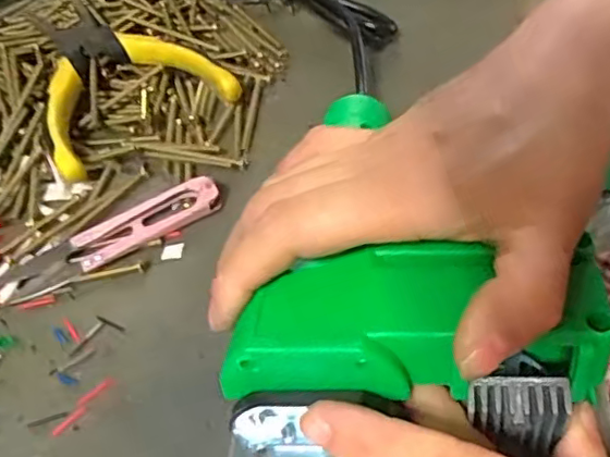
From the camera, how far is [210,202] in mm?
300

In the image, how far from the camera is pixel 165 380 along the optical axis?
25.0cm

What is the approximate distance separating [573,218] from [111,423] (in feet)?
0.60

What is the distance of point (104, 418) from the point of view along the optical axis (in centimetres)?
24.3

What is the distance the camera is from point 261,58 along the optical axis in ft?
1.23

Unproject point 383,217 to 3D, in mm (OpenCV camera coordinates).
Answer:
(23, -3, 180)

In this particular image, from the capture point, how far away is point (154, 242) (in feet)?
0.98

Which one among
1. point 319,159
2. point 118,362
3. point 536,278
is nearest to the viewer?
point 536,278

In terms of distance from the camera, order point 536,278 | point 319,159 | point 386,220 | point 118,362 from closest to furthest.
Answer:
point 536,278
point 386,220
point 319,159
point 118,362

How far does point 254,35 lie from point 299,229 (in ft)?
0.80

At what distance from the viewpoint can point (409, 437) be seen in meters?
0.15

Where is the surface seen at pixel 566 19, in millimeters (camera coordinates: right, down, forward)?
(85, -68, 198)

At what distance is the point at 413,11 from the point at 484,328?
0.31 meters

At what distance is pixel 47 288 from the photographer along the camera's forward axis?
290 millimetres

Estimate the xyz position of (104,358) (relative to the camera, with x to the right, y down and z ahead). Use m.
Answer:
(-0.080, 0.054, 0.262)

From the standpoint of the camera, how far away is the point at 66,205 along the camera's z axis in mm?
322

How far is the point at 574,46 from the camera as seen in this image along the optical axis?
0.609 ft

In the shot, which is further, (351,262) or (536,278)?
(351,262)

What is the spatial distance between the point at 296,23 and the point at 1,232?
8.27 inches

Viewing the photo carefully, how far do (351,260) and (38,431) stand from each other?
144mm

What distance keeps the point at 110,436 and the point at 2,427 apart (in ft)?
0.15

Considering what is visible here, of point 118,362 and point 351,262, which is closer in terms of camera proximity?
point 351,262

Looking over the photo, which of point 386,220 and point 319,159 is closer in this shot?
point 386,220
